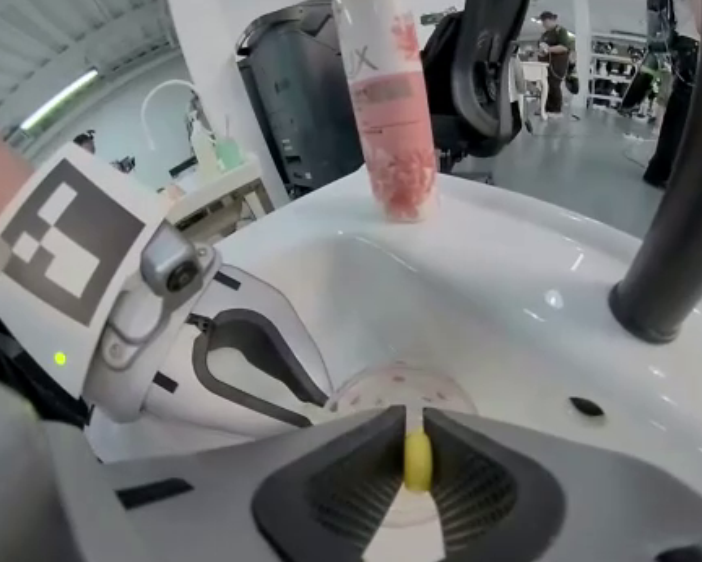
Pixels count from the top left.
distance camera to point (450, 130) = 27.1 in.
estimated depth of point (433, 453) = 3.4 in.
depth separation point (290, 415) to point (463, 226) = 1.4 in.
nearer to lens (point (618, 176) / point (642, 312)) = Point (642, 312).
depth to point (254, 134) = 52.3 in.
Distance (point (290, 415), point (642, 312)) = 7.9 in.
